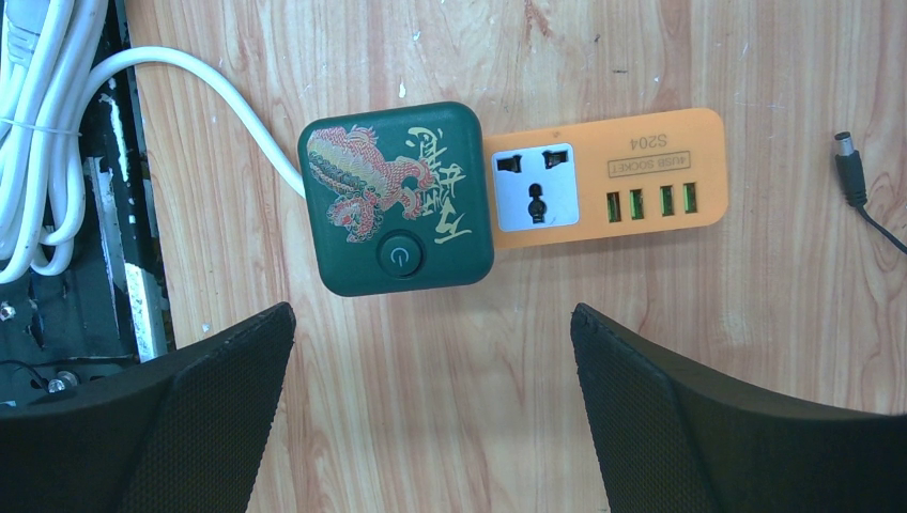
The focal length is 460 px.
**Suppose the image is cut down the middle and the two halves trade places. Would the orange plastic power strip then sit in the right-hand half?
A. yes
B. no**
B

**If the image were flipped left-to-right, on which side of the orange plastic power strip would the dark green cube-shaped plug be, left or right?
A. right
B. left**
A

